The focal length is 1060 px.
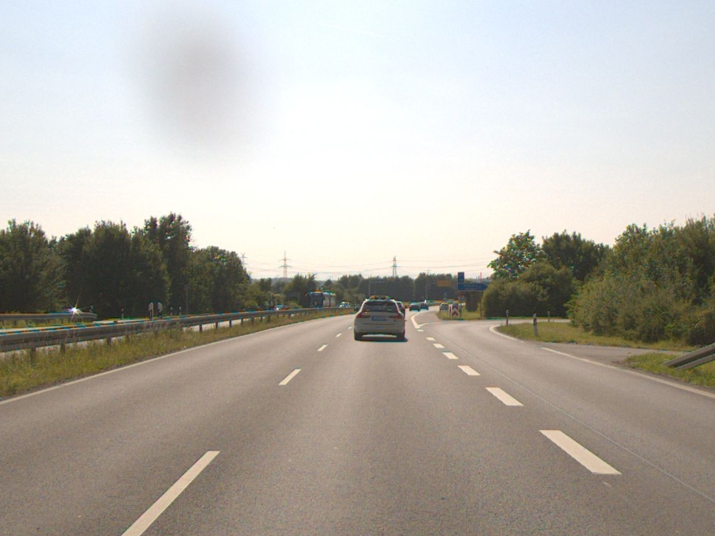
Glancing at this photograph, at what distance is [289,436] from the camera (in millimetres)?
11666

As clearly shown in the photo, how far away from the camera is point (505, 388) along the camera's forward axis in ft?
59.4

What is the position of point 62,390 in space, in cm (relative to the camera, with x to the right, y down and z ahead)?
(-475, 188, 1717)

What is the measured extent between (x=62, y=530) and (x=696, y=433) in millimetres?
7896

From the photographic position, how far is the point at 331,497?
26.5 feet

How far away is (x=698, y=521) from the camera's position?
7.29 m

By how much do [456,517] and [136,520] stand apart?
7.33ft

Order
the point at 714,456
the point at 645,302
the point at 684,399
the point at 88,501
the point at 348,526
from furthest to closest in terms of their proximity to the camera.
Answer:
the point at 645,302 > the point at 684,399 > the point at 714,456 > the point at 88,501 > the point at 348,526

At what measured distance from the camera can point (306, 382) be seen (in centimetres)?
1918

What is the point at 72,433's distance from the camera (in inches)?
464

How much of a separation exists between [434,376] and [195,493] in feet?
41.3

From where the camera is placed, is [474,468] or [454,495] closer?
[454,495]

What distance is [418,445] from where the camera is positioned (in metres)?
11.0

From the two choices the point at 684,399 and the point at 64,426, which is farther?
the point at 684,399

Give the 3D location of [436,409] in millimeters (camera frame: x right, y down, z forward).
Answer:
(1108, 1881, 14686)

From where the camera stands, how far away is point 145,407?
48.4 ft

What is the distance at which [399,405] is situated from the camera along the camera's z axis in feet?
49.8

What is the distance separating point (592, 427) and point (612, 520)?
5.49 m

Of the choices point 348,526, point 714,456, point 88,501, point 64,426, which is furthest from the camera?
point 64,426

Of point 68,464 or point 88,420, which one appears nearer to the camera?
point 68,464

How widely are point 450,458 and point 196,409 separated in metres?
5.39

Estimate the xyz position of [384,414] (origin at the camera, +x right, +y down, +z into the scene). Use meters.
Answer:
(0.35, 1.85, 13.94)

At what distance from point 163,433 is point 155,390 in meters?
5.68
